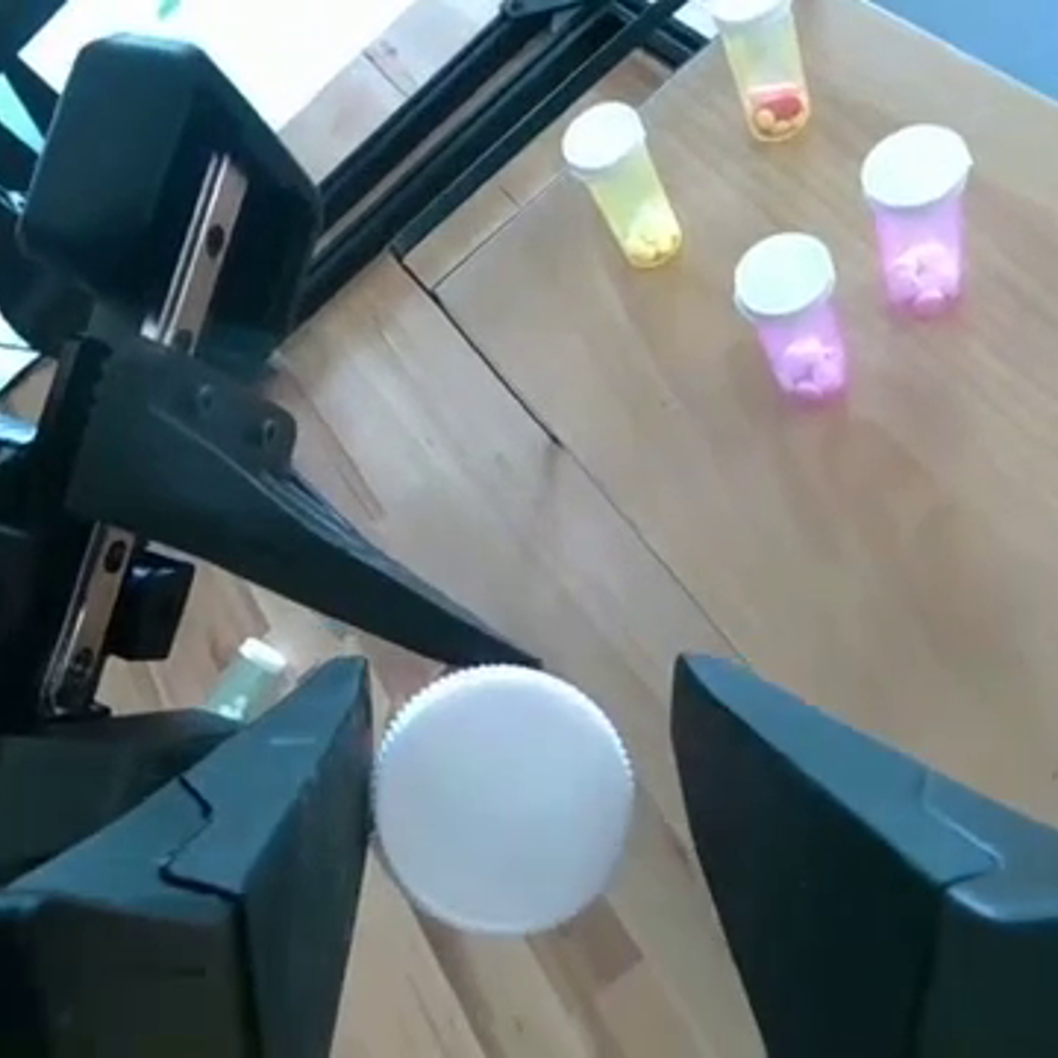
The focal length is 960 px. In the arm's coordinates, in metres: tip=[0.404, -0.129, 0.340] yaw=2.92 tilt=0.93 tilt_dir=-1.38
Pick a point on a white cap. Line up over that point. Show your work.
White cap: pixel (501, 794)
Spot straight below the gripper: (541, 690)
Error right in the image ≈ -0.002 m
Error up in the image ≈ -0.013 m
Image right, in the arm's axes = (cos(yaw), sin(yaw)) = (cos(2.92), sin(2.92)) = (-0.976, 0.220)
Image up, in the arm's axes = (-sin(yaw), cos(yaw)) = (-0.220, -0.976)
Move = error right * image right + error up * image up = -0.002 * (-0.976, 0.220) + (-0.013) * (-0.220, -0.976) = (0.005, 0.012) m
New position = tip + move = (0.404, -0.129) + (0.005, 0.012) = (0.409, -0.117) m
Length of the move = sqrt(0.005^2 + 0.012^2) = 0.013 m
Lined up already (within 0.02 m)? 0.013 < 0.02, so yes
